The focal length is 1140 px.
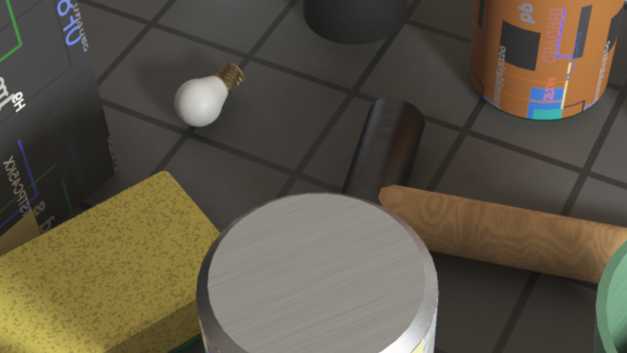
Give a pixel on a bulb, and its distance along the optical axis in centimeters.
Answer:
(207, 95), 52.8 centimeters

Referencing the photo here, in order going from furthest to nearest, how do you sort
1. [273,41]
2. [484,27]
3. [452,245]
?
[273,41] → [484,27] → [452,245]

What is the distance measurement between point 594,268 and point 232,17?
23.7cm

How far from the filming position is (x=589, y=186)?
510mm

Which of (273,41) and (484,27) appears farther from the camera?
(273,41)

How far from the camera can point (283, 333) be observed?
33.4cm

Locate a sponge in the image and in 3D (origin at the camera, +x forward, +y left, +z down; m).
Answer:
(98, 287), at (0.442, 0.083, 0.043)

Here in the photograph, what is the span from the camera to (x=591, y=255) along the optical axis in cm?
45.8

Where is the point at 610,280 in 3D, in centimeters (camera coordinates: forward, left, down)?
(34.2, -8.9, 3.1)

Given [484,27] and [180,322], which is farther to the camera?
[484,27]

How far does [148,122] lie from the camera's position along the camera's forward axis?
0.545 metres

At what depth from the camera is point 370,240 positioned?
1.166 feet

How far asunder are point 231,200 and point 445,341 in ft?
0.386

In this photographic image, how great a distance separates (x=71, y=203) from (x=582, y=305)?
0.224 metres

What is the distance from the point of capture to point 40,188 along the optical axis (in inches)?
19.06

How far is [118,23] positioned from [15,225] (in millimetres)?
152

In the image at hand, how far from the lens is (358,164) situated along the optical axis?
19.34 inches

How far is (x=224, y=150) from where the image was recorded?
53.2 cm

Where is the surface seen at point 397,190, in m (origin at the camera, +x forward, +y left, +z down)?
(0.479, -0.035, 0.006)
